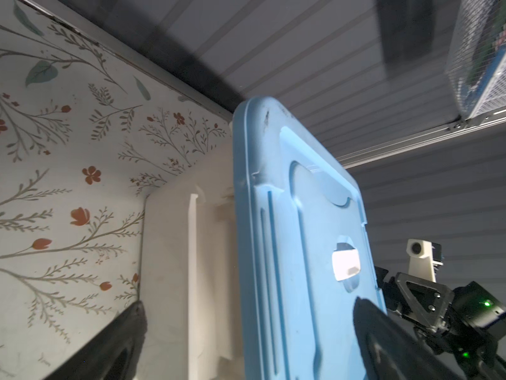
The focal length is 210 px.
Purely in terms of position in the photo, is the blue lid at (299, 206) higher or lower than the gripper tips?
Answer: Higher
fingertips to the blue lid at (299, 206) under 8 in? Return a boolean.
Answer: True
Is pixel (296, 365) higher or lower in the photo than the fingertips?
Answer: Lower
